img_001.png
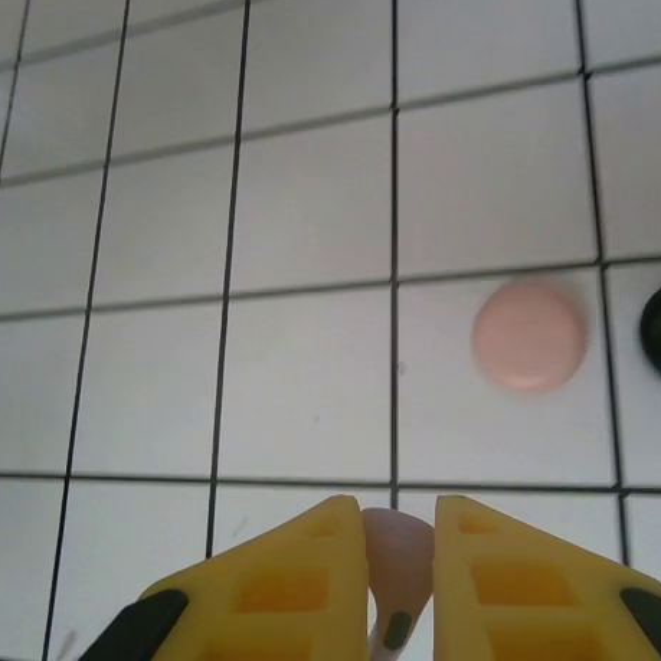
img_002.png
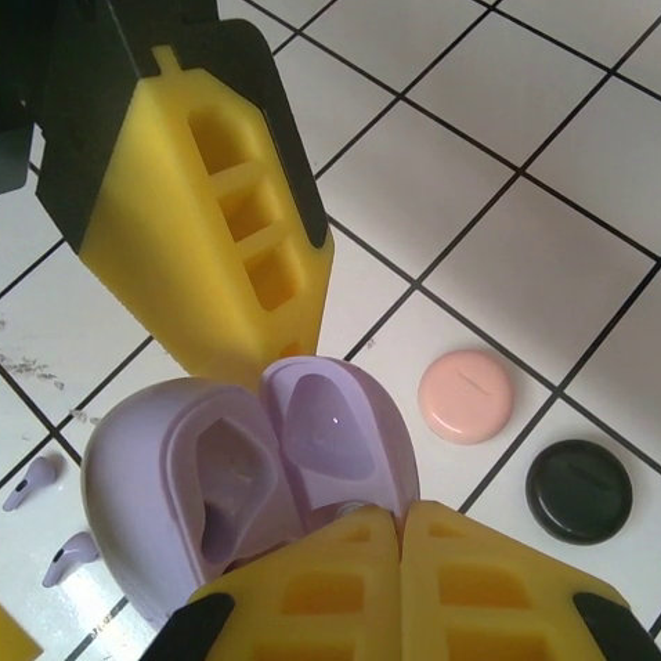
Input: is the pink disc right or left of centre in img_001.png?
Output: right
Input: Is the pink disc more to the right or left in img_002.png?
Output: right
